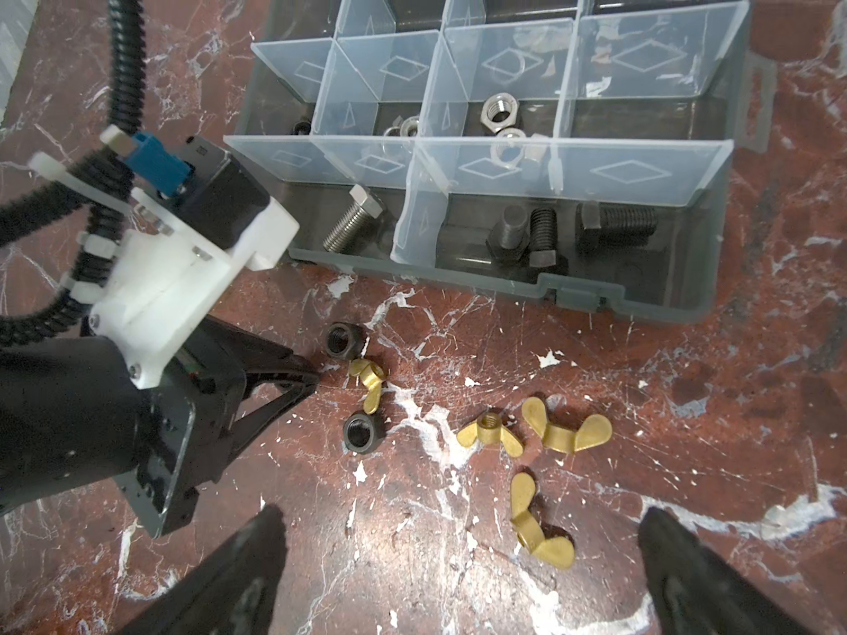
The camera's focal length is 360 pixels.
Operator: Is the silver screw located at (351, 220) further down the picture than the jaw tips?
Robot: no
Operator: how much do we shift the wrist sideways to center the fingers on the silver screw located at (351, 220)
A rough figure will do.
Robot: left by 7 centimetres
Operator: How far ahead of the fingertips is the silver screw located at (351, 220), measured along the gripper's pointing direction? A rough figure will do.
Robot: about 19 centimetres
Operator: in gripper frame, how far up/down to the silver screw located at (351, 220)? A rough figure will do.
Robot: up by 3 centimetres
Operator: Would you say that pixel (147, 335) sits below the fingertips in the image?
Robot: no
